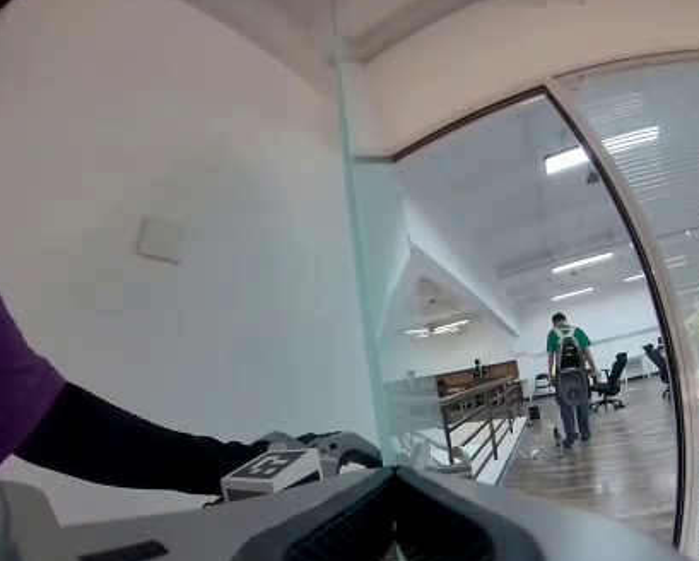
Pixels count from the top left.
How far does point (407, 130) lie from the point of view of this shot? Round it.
About 141 cm from the camera.
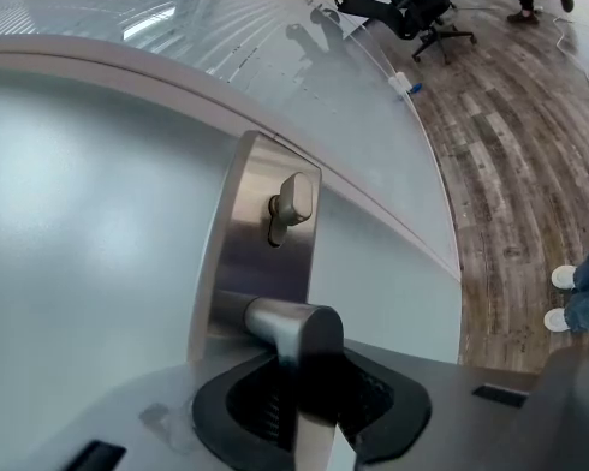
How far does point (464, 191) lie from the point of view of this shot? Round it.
About 77 cm from the camera.
